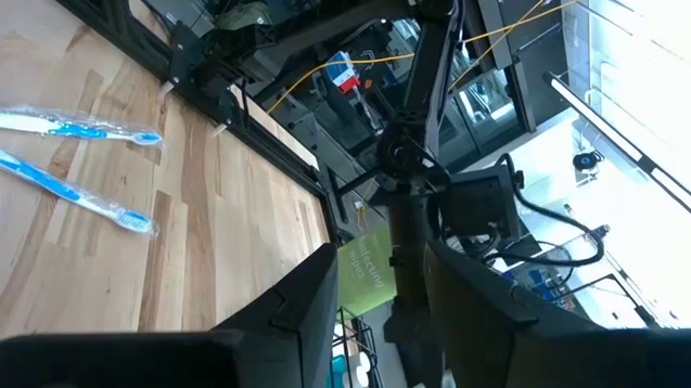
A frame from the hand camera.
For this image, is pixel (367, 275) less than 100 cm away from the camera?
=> yep
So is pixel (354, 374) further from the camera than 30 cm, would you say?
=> yep
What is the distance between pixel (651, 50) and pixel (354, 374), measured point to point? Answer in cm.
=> 407.9 cm
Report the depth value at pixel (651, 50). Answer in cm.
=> 303.9 cm
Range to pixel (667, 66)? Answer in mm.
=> 2971 mm
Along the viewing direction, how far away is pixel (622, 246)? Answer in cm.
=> 374.1 cm
